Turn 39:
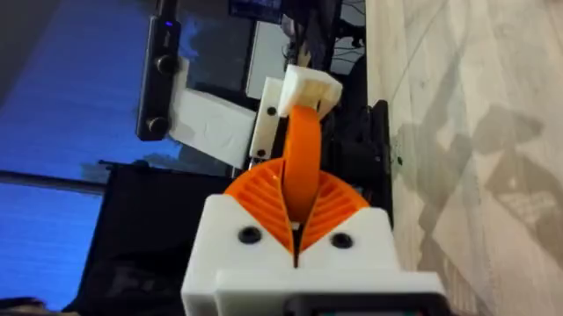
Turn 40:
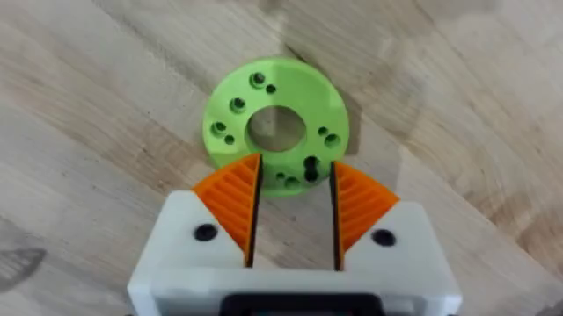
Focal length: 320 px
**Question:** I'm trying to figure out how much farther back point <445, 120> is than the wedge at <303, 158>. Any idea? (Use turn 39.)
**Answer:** About 16.0cm

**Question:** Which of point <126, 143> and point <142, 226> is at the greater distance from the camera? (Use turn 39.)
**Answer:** Point <126, 143>

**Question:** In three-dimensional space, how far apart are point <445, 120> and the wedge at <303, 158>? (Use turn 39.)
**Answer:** About 22.8cm

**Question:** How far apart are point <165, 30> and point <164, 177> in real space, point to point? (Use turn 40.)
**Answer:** About 9.9cm

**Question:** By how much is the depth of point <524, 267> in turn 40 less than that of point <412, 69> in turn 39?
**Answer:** 15.9cm

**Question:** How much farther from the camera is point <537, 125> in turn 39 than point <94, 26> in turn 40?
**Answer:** 4.2cm

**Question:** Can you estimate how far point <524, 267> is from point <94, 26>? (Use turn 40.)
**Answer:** About 36.1cm

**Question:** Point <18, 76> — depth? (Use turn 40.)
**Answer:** About 19.8cm

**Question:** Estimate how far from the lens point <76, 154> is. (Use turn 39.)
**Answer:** About 205.1cm

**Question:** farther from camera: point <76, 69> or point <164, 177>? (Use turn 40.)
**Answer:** Point <164, 177>

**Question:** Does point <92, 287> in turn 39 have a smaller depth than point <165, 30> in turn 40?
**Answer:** No

